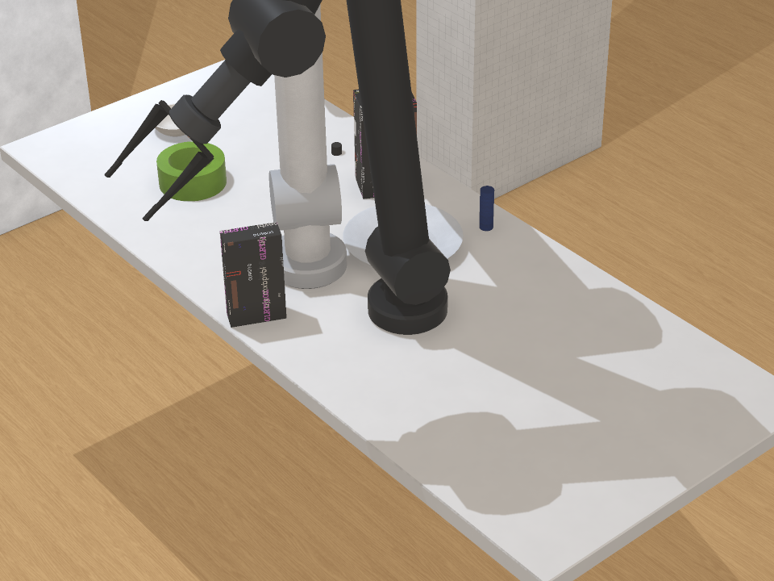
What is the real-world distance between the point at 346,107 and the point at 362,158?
73.12 inches

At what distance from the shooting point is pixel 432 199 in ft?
9.25

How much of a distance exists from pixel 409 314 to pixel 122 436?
3.951 ft

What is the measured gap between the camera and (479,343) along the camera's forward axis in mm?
2502

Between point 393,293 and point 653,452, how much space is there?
18.40 inches

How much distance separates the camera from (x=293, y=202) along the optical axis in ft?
8.32

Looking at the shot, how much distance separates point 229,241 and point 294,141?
7.13 inches

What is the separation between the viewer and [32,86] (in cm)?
398.1

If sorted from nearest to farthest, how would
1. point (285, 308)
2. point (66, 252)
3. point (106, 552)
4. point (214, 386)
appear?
point (285, 308) → point (106, 552) → point (214, 386) → point (66, 252)

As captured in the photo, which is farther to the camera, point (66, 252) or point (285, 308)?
point (66, 252)

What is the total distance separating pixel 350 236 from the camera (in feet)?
8.87

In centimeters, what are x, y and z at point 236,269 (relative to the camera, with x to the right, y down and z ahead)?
(-22.4, -3.1, 248.0)

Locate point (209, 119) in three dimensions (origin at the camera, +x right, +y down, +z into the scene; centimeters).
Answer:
(-23.2, -22.2, 217.4)

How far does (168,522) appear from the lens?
3308 mm

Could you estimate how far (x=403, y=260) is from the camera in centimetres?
244.6

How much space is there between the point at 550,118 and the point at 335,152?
1.40 meters

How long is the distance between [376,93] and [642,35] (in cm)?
279.3

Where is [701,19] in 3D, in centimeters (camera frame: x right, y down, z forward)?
(94.4, -81.1, 500.2)

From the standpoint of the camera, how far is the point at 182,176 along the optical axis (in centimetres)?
218.4

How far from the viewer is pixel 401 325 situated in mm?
2507

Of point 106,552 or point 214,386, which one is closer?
point 106,552

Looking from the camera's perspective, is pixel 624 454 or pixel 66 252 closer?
pixel 624 454

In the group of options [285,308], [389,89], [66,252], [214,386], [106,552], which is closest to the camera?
[389,89]
